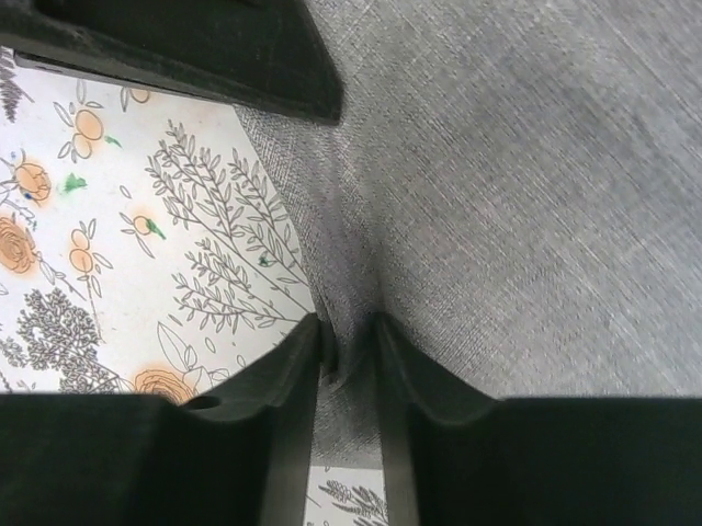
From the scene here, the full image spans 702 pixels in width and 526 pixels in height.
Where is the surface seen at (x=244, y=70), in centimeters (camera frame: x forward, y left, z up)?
(9.9, 2.5, 4.6)

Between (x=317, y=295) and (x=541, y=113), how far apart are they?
87 mm

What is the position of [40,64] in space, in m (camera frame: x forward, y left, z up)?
(0.100, 0.073, 0.048)

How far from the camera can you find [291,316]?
0.168 metres

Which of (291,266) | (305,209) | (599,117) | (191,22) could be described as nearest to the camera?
(191,22)

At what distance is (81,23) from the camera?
7.2 cm

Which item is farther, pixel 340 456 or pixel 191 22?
pixel 340 456

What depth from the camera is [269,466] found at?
0.060m

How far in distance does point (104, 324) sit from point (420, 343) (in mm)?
149

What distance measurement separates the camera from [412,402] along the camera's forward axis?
0.241ft

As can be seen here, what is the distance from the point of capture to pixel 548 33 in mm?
112

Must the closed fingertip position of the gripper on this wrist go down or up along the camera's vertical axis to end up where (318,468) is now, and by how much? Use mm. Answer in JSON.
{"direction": "down", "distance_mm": 69}

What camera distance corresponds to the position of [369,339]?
15.1 centimetres

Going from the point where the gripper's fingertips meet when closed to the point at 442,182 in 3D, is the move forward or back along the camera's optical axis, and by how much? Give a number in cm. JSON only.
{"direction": "back", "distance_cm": 1.8}

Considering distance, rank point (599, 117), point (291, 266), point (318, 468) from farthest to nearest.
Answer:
point (318, 468) → point (291, 266) → point (599, 117)

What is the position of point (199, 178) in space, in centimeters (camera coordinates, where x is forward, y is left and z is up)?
(16.1, 5.7, 3.4)

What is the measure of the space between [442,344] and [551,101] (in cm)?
8.2

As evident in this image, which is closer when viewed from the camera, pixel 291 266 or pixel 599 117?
pixel 599 117

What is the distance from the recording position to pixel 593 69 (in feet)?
0.366

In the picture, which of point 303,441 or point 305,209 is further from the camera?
point 305,209

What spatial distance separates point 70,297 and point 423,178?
0.175m

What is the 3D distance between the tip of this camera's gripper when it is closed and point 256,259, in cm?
4.4

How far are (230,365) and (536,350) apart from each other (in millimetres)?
122

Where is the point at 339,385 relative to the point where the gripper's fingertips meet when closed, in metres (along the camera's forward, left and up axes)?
(0.003, 0.003, -0.022)

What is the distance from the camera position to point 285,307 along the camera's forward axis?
0.550 feet

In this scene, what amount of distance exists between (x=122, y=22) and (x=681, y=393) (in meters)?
0.175

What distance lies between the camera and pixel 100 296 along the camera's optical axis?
0.196 m
